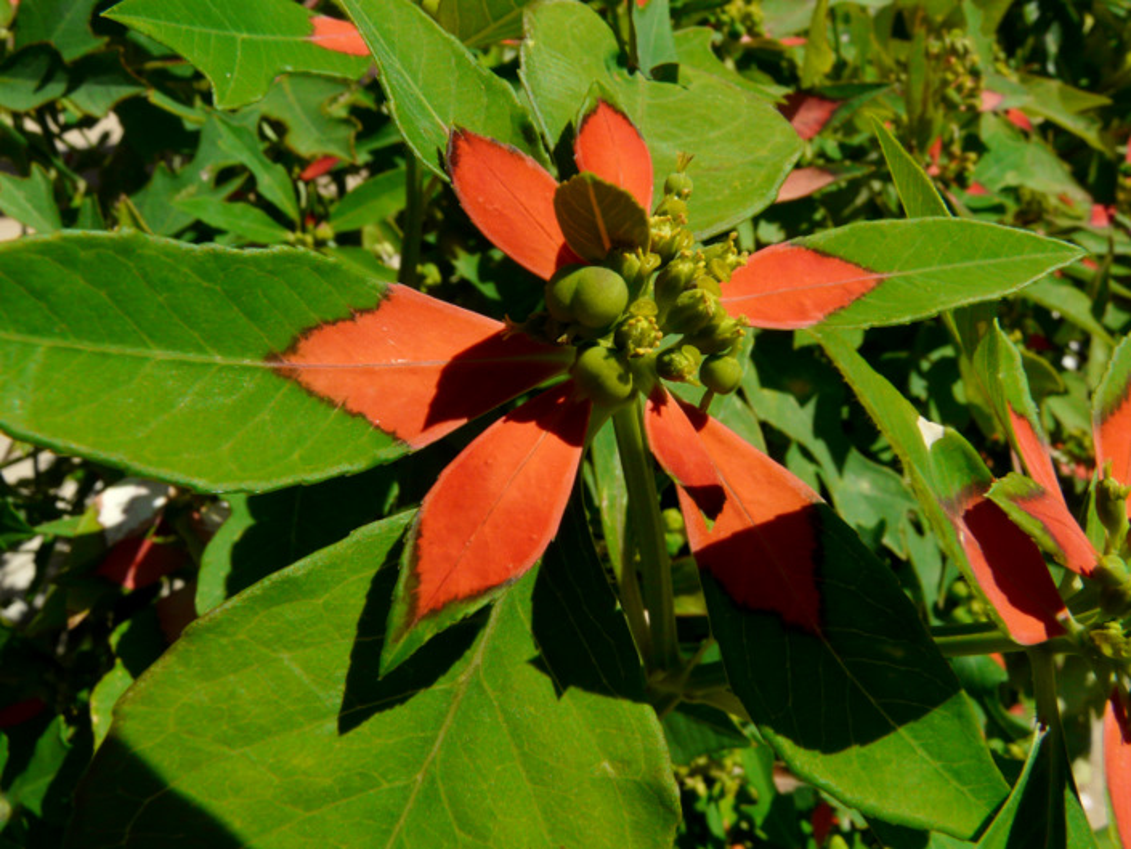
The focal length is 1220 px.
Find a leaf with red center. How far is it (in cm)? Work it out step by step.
Pixel: (835, 652)
Endpoints: (690, 411), (960, 835)
Size in pixels = sqrt((960 - 690)**2 + (835 - 411)**2) = 503 px
True size ~ 4.6 cm
Depth = focal length * true size / size in pixels = 1220 * 4.6 / 503 = 11.2 cm
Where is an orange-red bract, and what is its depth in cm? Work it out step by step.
Pixel: (417, 366)
Endpoints: (276, 363), (565, 366)
Size in pixels = sqrt((565 - 276)**2 + (366 - 363)**2) = 289 px
True size ~ 2.6 cm
Depth = focal length * true size / size in pixels = 1220 * 2.6 / 289 = 11.0 cm
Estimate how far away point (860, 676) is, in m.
0.112
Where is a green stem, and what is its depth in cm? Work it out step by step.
Pixel: (648, 536)
Endpoints: (626, 405), (671, 668)
Size in pixels = sqrt((671 - 626)**2 + (668 - 405)**2) = 267 px
True size ~ 2.7 cm
Depth = focal length * true size / size in pixels = 1220 * 2.7 / 267 = 12.3 cm
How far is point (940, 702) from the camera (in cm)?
11.0
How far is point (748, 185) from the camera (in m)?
0.131
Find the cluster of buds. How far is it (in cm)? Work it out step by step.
Pixel: (650, 312)
Endpoints: (573, 373), (733, 241)
Size in pixels = sqrt((733 - 573)**2 + (373 - 241)**2) = 207 px
True size ~ 1.9 cm
Depth = focal length * true size / size in pixels = 1220 * 1.9 / 207 = 11.2 cm
